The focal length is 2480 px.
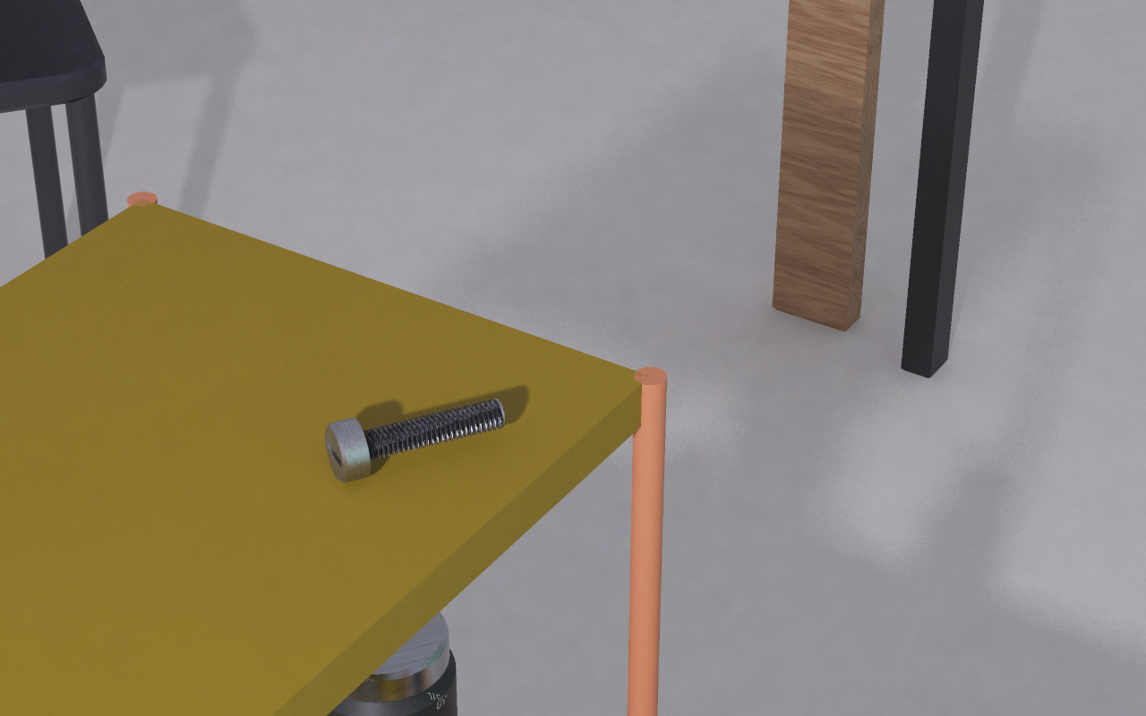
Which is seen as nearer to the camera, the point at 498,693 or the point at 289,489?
the point at 289,489

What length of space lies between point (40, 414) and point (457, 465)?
13.7cm

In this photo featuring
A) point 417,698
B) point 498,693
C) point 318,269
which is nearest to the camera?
point 318,269

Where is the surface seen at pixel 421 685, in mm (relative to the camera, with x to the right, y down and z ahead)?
(-61, 132, 1005)

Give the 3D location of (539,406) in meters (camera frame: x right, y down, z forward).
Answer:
(-0.011, 0.016, 0.795)

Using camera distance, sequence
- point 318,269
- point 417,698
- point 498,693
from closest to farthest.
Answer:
point 318,269
point 417,698
point 498,693

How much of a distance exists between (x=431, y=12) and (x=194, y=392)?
8.864 feet

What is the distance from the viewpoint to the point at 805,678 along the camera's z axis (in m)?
2.267

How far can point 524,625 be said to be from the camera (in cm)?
233.1

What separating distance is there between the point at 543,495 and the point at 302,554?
0.083 meters

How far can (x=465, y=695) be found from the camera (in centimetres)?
224.6

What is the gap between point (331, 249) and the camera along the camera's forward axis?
2.913m

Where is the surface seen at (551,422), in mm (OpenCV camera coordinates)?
(-7, 21, 788)

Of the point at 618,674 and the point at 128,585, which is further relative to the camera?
the point at 618,674

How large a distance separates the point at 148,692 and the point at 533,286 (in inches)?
85.55

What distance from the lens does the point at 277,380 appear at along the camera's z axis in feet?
2.649

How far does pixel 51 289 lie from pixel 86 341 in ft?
0.123

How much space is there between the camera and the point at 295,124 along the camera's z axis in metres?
3.175

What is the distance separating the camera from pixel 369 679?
99.5 cm

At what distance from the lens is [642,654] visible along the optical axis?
2.847 ft

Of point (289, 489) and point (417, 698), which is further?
point (417, 698)

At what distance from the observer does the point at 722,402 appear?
264.6 centimetres

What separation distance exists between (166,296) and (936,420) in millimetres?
1845
